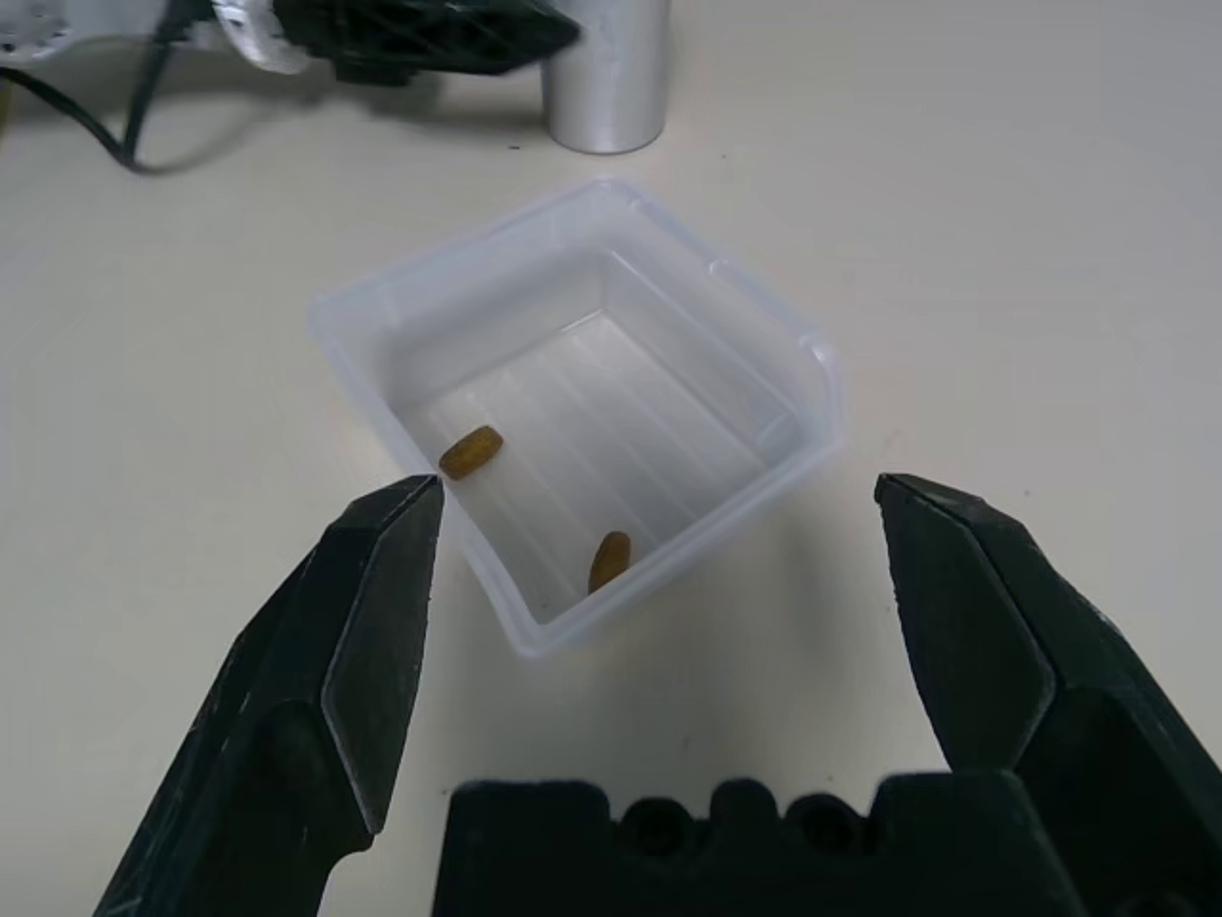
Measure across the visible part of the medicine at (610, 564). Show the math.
True size ≈ 1.4 cm
Edge pixels: (604, 585), (622, 531)
Apparent size = √((622 - 604)² + (585 - 531)²) = 57 px
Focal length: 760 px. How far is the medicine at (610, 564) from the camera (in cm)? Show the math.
Depth = focal length × true size / apparent size = 760 × 1.4 / 57 = 18.7 cm
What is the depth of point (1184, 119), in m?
0.301
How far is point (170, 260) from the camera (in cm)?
24.6
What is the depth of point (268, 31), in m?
0.240
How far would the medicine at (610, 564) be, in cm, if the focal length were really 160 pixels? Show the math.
Depth = focal length × true size / apparent size = 160 × 1.4 / 57 = 3.9 cm
